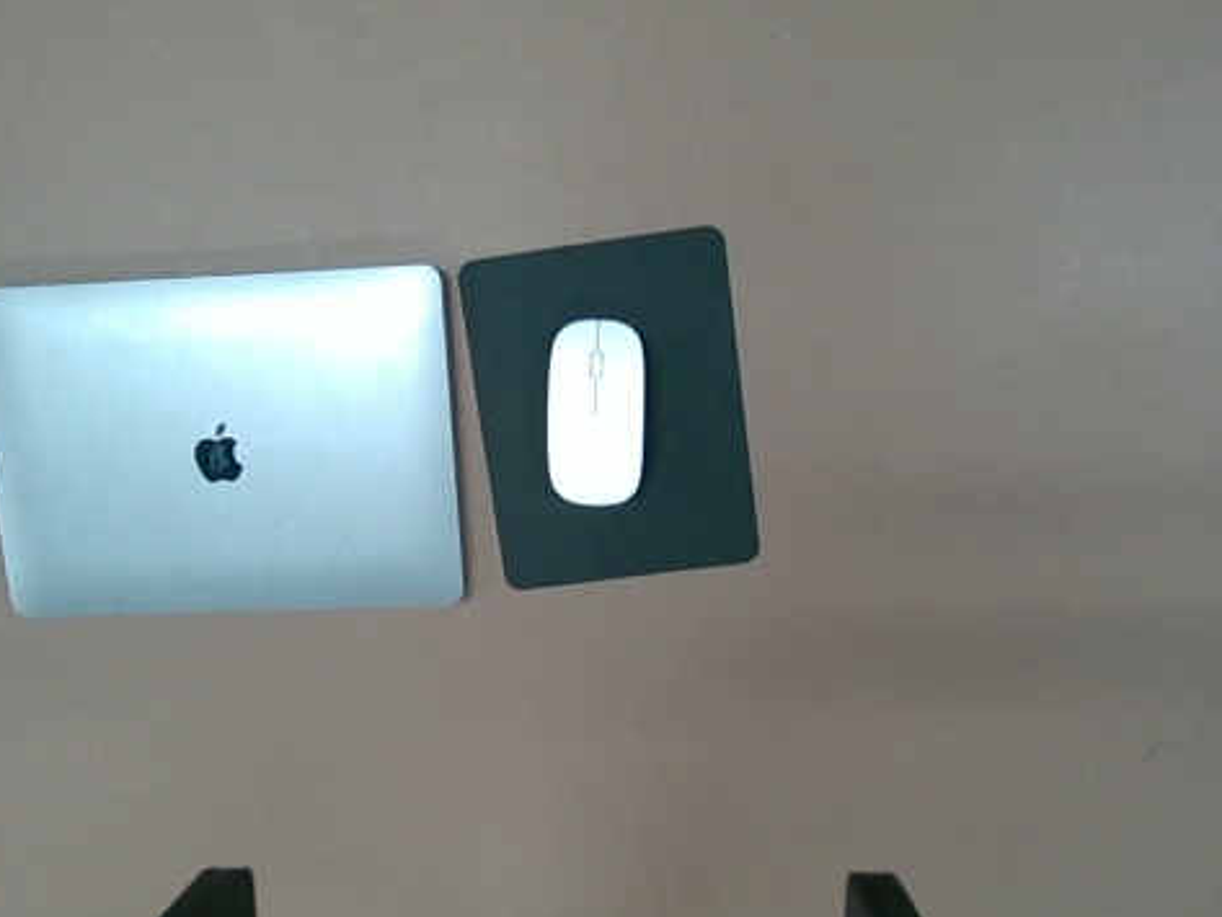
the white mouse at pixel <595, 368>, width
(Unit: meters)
approx. 0.056 m
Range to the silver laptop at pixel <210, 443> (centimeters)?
approx. 63.1 cm
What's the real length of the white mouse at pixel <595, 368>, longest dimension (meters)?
approx. 0.113 m
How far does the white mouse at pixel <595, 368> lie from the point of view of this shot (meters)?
approx. 0.605 m
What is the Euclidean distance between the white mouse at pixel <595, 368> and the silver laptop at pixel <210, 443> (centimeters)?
approx. 24.9 cm
